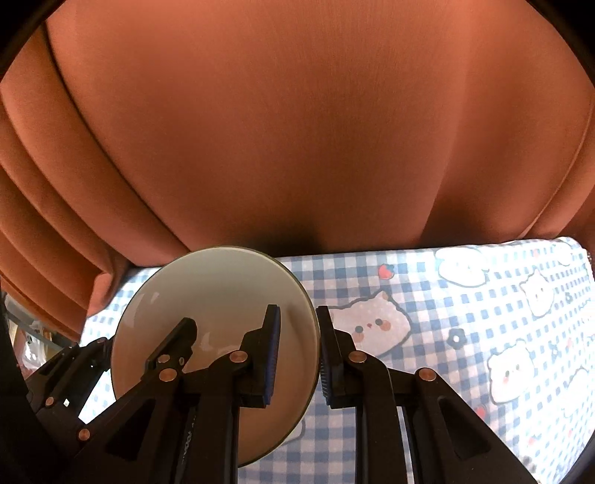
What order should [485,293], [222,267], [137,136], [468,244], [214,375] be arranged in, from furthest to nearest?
[468,244], [485,293], [137,136], [222,267], [214,375]

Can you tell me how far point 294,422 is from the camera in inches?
2.95

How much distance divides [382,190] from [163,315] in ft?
0.774

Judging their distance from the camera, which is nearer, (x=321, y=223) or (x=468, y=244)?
(x=321, y=223)

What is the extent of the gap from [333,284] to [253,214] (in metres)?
0.135

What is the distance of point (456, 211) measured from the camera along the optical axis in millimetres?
251

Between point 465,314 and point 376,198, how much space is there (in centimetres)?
19.9

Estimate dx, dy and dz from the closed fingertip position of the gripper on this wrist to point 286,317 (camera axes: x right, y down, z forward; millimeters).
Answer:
(-6, -6, -18)

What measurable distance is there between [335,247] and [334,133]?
0.172 meters

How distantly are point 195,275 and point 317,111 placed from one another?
153 mm

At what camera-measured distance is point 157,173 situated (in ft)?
0.644

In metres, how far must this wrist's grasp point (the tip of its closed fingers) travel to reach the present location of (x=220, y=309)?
0.049

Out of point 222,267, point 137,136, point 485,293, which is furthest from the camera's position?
point 485,293

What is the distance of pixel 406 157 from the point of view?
0.191 m

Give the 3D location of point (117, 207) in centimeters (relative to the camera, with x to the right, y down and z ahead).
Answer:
(-21.4, -5.8, 20.9)

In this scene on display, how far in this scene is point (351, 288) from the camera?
290 mm

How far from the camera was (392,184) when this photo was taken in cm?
22.3

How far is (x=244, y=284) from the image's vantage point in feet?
0.414

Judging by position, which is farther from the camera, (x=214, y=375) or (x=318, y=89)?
(x=318, y=89)

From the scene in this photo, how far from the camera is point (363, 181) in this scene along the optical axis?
221mm

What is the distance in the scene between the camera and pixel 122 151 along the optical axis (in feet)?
0.539

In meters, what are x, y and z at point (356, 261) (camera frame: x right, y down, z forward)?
(0.083, 0.008, 0.308)

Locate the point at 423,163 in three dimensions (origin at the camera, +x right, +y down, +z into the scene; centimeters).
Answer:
(13.0, -9.4, 19.5)

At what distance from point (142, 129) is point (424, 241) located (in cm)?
37.9

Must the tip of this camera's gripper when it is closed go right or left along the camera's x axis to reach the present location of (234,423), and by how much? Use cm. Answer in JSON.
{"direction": "left", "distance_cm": 1.8}

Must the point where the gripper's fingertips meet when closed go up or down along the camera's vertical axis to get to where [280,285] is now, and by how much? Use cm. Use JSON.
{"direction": "up", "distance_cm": 2.1}

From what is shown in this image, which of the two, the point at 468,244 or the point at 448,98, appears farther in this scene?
the point at 468,244
